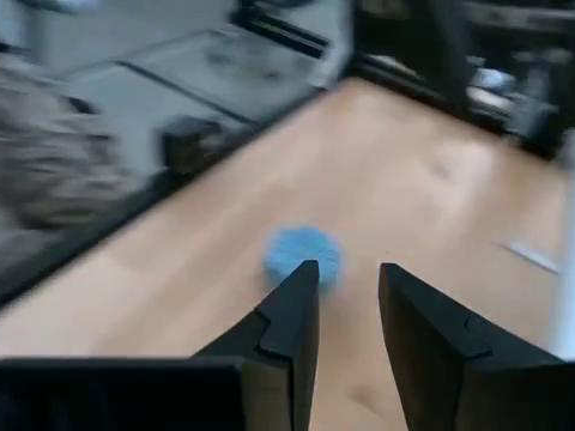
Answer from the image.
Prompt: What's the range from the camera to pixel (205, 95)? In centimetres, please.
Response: Approx. 214.0 centimetres.

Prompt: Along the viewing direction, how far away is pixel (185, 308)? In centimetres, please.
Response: Approx. 30.6 centimetres.

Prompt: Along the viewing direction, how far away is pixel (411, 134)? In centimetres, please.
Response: Approx. 57.8 centimetres.

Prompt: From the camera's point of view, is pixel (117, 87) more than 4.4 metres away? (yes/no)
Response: No.

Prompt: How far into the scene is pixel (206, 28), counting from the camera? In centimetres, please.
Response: Approx. 290.7 centimetres.

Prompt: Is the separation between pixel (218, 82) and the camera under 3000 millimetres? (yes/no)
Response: Yes.

